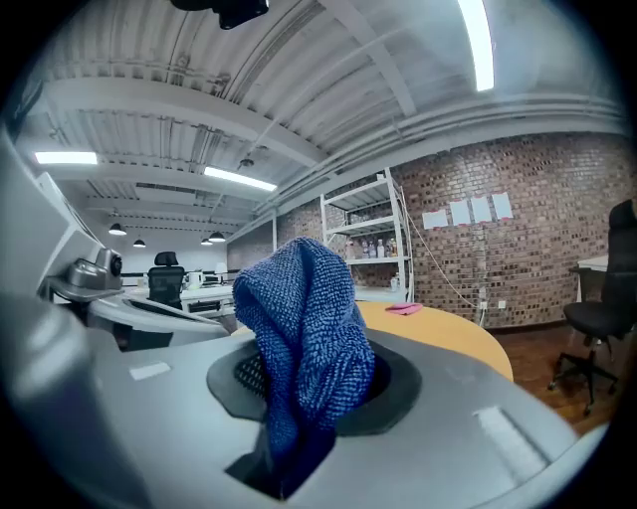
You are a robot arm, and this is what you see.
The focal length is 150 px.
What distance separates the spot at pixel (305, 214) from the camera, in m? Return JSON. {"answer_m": 3.26}
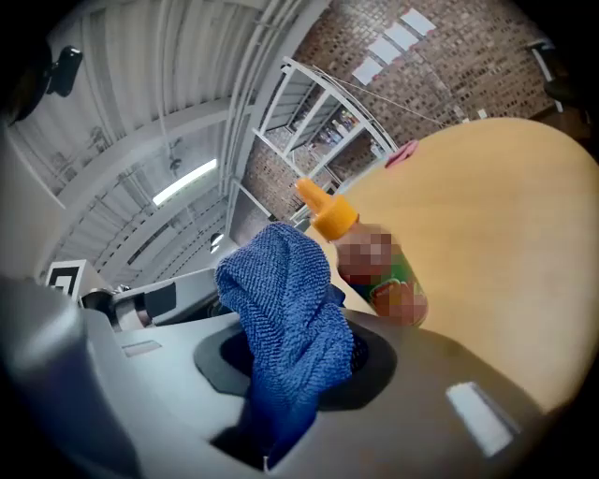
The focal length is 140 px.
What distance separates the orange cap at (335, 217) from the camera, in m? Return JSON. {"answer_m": 0.08}
